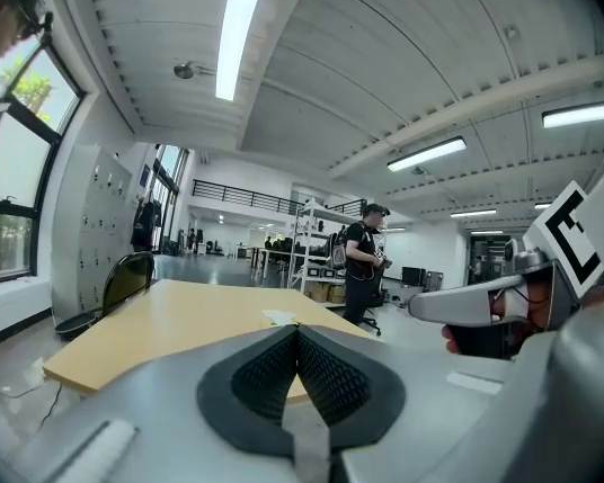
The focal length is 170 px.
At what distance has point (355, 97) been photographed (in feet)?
5.069

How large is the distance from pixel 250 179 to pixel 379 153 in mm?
3615

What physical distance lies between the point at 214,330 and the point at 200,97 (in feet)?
8.536

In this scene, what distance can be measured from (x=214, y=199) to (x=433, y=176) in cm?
525.5

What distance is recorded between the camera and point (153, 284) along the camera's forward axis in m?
0.773

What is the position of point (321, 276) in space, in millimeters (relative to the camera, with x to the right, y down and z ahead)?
(352, 621, 2969)

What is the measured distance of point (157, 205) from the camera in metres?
2.405

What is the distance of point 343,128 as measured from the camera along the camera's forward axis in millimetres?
2134

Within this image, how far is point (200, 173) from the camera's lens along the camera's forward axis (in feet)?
13.521

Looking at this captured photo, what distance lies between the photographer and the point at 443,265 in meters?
4.816

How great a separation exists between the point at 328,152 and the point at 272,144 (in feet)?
3.239

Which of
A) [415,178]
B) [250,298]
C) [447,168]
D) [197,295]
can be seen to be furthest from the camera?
[415,178]

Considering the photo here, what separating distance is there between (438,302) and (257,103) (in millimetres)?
2518

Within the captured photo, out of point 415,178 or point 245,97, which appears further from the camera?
point 415,178

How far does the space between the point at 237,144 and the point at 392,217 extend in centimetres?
534.9

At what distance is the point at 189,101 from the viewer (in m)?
1.623

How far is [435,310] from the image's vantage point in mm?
113

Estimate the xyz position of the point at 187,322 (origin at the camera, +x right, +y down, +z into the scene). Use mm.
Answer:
(-413, 295, 508)

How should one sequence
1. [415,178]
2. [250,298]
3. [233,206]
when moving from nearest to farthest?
[250,298], [415,178], [233,206]

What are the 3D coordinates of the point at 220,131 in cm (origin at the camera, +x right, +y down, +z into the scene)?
(-131.4, -181.4, 233.0)

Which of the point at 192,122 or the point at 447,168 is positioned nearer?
the point at 192,122

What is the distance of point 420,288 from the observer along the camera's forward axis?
5231mm

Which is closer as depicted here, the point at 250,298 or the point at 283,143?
the point at 250,298
